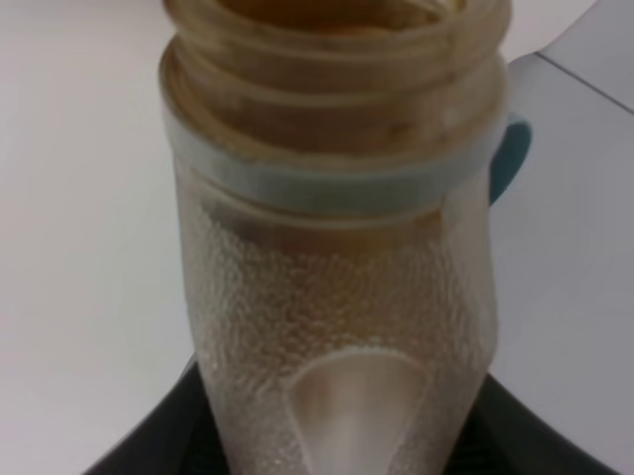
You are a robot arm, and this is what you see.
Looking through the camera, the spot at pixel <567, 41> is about 17.9 inches away.
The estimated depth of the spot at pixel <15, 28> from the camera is 7.2 inches.
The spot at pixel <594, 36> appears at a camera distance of 17.9 inches.
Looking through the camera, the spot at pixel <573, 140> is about 17.1 inches away.
